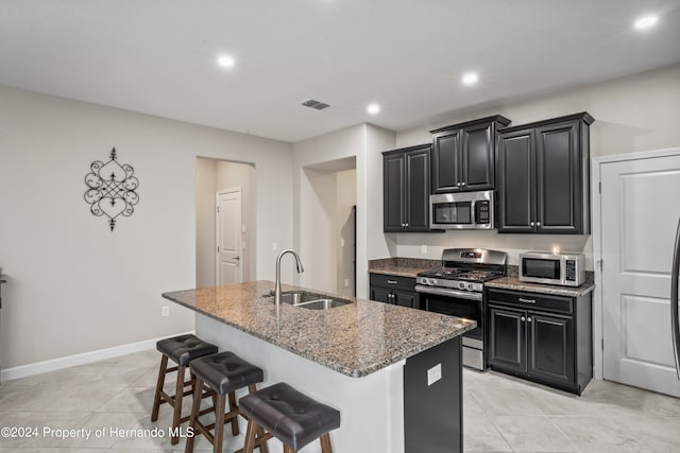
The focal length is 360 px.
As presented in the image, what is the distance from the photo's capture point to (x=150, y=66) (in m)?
3.00

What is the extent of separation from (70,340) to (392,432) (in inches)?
146

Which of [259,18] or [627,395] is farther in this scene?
[627,395]

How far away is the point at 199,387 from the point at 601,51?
3803mm

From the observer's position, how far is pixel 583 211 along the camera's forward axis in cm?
321

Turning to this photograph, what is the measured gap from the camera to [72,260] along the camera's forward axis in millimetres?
3754

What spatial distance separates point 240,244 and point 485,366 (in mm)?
4003

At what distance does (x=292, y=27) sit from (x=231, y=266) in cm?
447

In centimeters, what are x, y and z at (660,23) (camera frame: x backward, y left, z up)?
(-241, -217, 137)

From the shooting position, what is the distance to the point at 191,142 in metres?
4.65

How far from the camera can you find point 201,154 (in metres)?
4.75

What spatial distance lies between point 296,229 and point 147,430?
3525 mm

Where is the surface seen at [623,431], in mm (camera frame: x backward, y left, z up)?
(-2469, -1967, -1424)

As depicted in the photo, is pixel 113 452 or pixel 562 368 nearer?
pixel 113 452

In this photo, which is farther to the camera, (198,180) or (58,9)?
(198,180)

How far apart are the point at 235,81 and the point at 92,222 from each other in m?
2.24

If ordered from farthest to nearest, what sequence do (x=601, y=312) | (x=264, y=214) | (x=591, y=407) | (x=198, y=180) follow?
(x=198, y=180), (x=264, y=214), (x=601, y=312), (x=591, y=407)

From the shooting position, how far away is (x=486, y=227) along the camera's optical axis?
3775 mm

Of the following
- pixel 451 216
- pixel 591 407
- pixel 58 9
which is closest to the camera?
pixel 58 9

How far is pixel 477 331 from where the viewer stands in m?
3.53

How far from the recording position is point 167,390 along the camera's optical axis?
3084 millimetres

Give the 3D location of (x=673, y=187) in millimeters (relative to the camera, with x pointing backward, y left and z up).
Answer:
(-2949, -2764, 326)

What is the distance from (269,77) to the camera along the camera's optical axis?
326cm
